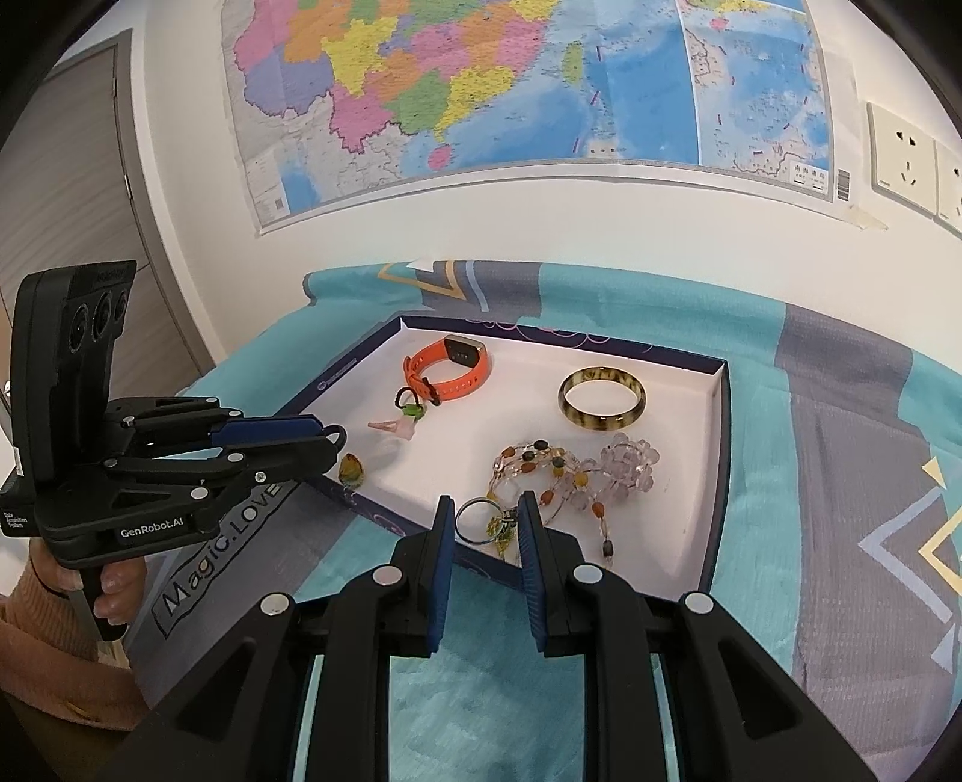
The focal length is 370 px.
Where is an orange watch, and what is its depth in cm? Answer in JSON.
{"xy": [456, 349], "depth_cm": 30.9}
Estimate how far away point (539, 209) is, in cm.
33.9
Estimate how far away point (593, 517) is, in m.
0.184
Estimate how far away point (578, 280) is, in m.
0.347
